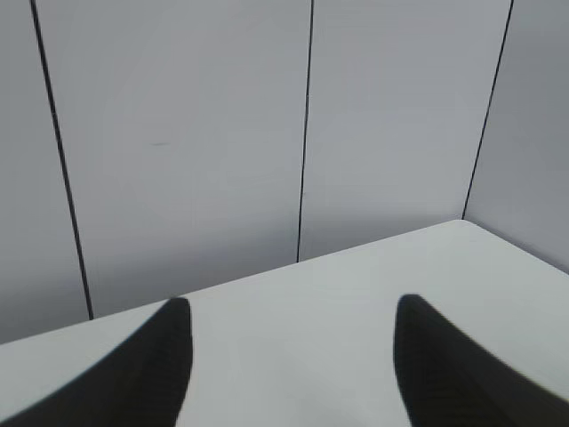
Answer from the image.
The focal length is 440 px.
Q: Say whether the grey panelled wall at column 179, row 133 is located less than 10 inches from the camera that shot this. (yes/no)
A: no
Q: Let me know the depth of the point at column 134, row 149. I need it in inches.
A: The camera is separated from the point at column 134, row 149 by 24.1 inches.
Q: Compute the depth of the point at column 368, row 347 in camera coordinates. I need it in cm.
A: In this image, the depth of the point at column 368, row 347 is roughly 61.4 centimetres.
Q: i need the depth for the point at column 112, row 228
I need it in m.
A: Measured from the camera, the point at column 112, row 228 is 0.644 metres away.
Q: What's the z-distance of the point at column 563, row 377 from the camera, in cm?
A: The distance between the lens and the point at column 563, row 377 is 58.6 centimetres.
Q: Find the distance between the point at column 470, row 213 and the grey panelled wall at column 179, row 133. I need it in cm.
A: The Euclidean distance from the point at column 470, row 213 to the grey panelled wall at column 179, row 133 measures 65.8 centimetres.
